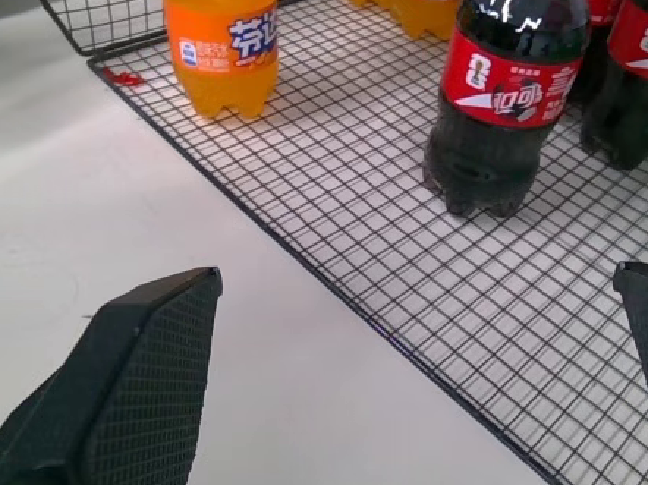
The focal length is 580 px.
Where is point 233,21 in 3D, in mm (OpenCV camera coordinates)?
(-47, -118, 312)

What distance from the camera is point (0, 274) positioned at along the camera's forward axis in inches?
10.97

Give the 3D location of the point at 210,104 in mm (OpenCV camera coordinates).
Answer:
(-67, -83, 353)

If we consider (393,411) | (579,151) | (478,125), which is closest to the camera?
(393,411)

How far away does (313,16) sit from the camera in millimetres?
473

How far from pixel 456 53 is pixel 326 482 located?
0.637ft

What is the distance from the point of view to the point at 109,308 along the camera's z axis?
8.0cm

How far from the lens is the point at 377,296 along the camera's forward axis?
280 mm

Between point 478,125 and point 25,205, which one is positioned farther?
point 25,205

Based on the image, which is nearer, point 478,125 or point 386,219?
point 478,125

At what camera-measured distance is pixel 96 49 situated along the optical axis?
1.345 ft

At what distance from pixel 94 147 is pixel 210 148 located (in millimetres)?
66

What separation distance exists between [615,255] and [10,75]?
15.53 inches

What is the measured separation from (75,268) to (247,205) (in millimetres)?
91

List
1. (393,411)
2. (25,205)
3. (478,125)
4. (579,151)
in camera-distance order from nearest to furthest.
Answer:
(393,411) < (478,125) < (25,205) < (579,151)

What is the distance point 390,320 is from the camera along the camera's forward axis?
270mm

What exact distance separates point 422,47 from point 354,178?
0.169 metres

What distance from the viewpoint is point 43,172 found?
1.086 ft

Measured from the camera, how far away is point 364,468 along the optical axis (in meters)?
0.220

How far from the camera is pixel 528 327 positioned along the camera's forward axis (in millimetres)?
269

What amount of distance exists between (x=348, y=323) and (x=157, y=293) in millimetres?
189

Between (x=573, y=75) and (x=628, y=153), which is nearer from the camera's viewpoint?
(x=573, y=75)

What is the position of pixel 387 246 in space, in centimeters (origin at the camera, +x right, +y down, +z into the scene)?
(3.4, 0.2, 30.3)
